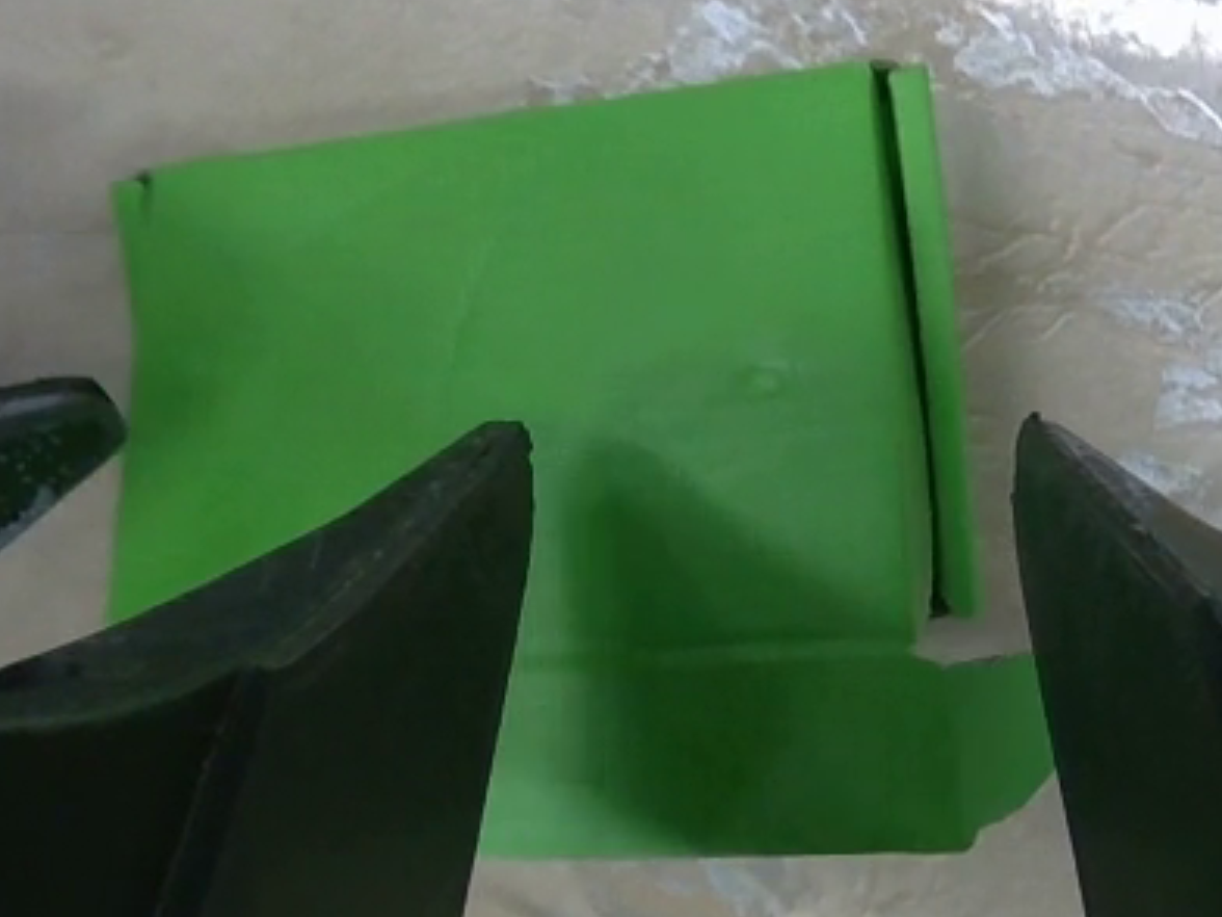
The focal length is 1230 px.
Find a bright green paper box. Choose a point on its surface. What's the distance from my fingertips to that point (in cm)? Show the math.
Where the fingertips would meet: pixel (767, 447), depth ≈ 14.9 cm
Bright green paper box: pixel (687, 282), depth ≈ 16.8 cm
Forward = object depth - fingertip depth = 16.8 - 14.9 = 1.9 cm
Right of the fingertips ≈ -1.1 cm
Down from the fingertips ≈ -2.0 cm
Straight-line distance = √(forward² + right² + down²) = √(1.9² + (-1.1)² + (-2.0)²) = 3.0 cm
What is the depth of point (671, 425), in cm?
16.5
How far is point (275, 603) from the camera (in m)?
0.089
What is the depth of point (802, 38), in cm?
19.9
